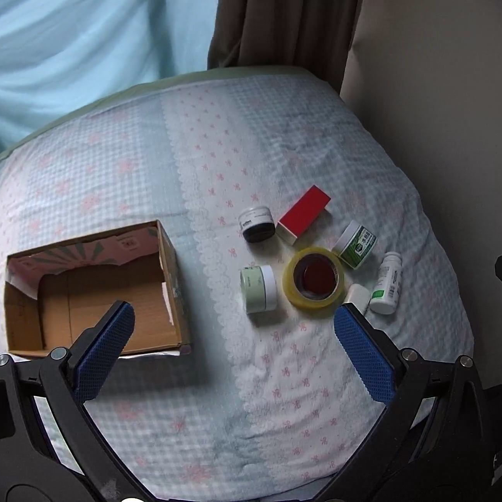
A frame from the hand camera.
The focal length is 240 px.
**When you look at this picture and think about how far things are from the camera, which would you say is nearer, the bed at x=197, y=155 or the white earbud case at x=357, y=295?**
white earbud case

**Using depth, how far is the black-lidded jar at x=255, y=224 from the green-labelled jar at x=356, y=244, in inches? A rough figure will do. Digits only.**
6

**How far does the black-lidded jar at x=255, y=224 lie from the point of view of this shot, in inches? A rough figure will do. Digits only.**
14

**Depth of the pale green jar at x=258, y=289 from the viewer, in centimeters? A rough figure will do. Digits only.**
31

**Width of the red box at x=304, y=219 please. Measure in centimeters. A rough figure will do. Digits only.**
4

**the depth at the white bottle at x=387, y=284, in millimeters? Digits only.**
326

